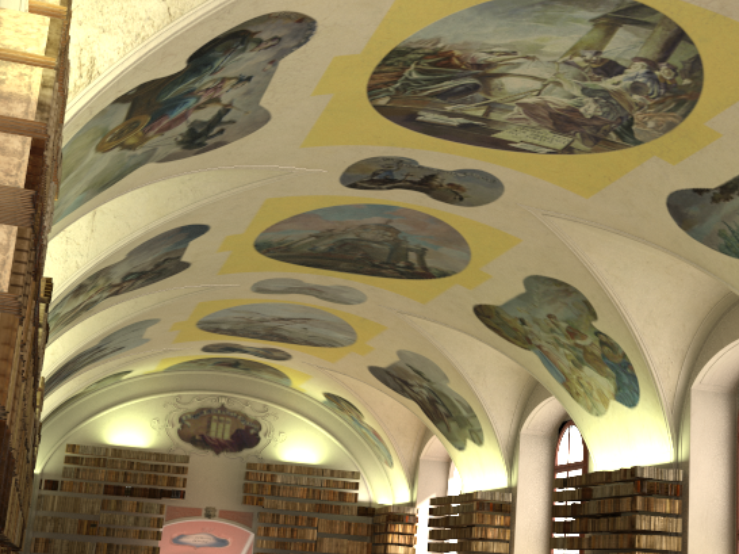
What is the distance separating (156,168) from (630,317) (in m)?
8.81

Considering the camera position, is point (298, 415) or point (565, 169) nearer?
point (565, 169)

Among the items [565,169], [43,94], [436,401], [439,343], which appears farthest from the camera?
[436,401]

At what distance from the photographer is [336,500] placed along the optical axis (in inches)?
1400

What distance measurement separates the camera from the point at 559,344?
2238 centimetres

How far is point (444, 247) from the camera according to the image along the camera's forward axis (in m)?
20.9

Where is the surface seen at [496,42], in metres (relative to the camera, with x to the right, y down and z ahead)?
(1.39, -2.57, 13.12)

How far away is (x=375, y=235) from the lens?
20925 millimetres

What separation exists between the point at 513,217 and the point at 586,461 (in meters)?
9.30

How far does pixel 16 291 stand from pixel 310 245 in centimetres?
1554

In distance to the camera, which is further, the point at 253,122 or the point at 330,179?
the point at 330,179

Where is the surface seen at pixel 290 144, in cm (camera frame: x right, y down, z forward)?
(-103, -174, 1590)

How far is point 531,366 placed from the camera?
24.1m

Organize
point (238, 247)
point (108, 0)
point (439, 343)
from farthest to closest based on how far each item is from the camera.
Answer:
point (439, 343) > point (238, 247) > point (108, 0)

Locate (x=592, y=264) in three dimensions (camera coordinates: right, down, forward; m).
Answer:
(3.58, -0.20, 19.12)

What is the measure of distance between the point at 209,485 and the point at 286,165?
67.2 feet

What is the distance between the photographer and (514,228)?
19.1 metres

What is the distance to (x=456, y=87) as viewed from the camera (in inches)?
567

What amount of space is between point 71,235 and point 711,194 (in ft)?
29.7

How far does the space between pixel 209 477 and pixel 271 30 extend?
83.8 ft

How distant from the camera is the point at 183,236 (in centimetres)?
1941

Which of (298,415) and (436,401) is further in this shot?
(298,415)

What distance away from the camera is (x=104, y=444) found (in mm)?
35060
